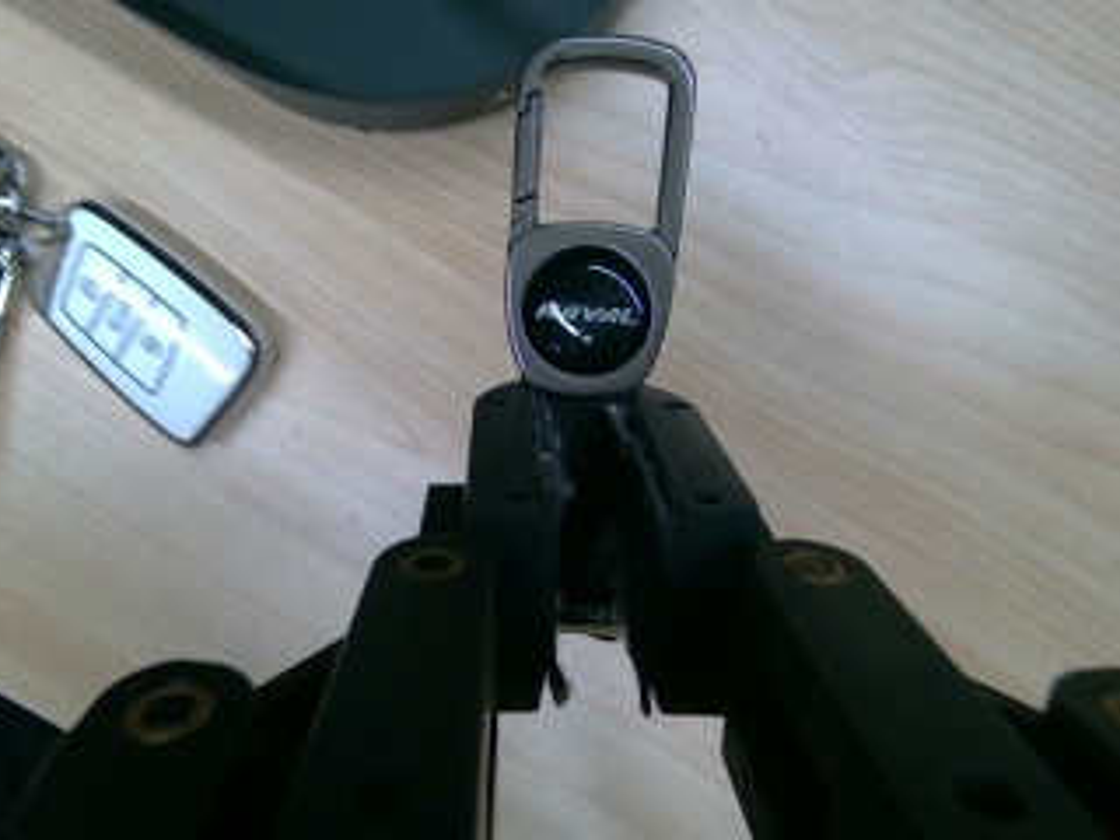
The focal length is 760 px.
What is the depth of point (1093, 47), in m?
0.206
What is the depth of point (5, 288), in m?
0.211
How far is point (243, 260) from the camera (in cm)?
21.7
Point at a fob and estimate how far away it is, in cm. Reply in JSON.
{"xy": [145, 320], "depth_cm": 20.3}
